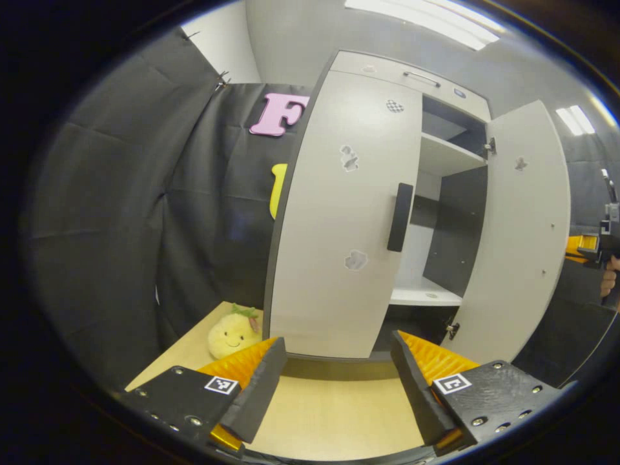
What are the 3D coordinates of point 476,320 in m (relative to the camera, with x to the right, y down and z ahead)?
(0.414, 0.259, 0.351)

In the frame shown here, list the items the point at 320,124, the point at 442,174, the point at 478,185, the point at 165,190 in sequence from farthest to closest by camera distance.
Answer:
the point at 165,190, the point at 442,174, the point at 478,185, the point at 320,124

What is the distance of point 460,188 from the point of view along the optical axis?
532 millimetres

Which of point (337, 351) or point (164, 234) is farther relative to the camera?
point (164, 234)

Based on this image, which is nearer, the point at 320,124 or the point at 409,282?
the point at 320,124

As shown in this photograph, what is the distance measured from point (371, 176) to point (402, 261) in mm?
453

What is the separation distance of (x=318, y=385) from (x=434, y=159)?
83.8cm

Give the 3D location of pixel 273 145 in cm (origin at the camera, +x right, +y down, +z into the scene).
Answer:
(-17.4, -43.9, 84.4)

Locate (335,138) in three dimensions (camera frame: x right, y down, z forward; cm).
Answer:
(4.8, -22.6, 39.2)

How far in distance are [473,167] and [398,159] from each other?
31.8cm

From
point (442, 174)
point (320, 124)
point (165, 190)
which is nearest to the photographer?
point (320, 124)

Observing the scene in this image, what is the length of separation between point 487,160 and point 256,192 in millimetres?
857

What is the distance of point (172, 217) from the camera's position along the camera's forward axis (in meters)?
0.797

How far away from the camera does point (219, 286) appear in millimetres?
879

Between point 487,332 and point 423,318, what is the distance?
334mm

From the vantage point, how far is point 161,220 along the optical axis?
0.738 meters

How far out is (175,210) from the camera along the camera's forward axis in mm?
799

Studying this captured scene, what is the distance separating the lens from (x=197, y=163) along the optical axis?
2.674 feet

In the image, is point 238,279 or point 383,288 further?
point 238,279

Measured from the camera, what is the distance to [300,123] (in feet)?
1.282

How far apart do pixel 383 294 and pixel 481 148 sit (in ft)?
1.867

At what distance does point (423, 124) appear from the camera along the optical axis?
1.810ft

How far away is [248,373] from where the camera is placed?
0.088 m
